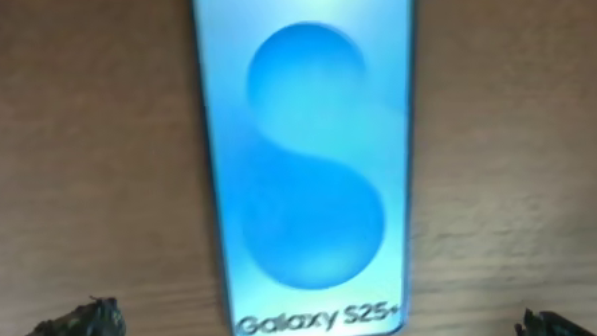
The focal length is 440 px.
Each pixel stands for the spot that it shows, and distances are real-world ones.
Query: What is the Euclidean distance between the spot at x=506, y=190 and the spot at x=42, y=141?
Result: 0.185 meters
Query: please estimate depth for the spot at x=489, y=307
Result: 0.201 meters
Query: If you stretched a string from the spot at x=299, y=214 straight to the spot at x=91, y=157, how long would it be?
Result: 0.079 meters
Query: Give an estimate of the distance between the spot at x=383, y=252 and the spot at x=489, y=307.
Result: 0.069 meters
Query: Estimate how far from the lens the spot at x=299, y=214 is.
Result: 0.170 meters
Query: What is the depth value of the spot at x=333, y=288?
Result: 0.180 meters
